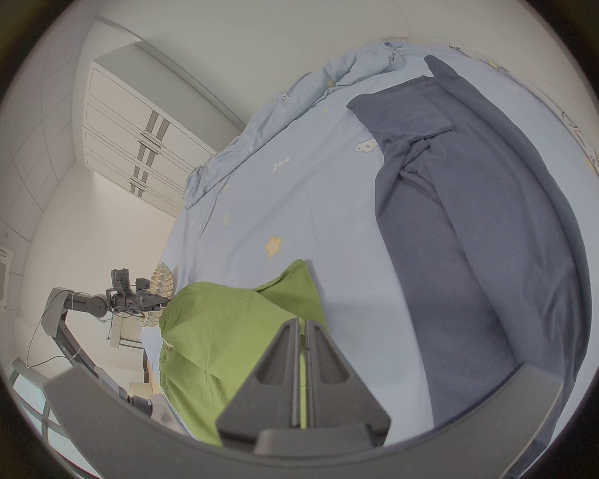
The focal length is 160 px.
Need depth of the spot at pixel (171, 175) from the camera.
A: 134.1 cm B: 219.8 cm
A
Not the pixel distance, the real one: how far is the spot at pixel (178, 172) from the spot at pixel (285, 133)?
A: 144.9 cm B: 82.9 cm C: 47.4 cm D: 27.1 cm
A
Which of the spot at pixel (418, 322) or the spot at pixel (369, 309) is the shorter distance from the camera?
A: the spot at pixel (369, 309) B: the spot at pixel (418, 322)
B
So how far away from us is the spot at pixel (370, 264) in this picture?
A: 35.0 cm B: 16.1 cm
B
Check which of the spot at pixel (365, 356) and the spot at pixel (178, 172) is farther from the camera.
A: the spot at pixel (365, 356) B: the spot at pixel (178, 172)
B
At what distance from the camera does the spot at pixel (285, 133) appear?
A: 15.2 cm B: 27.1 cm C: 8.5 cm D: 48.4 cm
D
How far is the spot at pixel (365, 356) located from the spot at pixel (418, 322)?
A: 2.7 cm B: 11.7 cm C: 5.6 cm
C
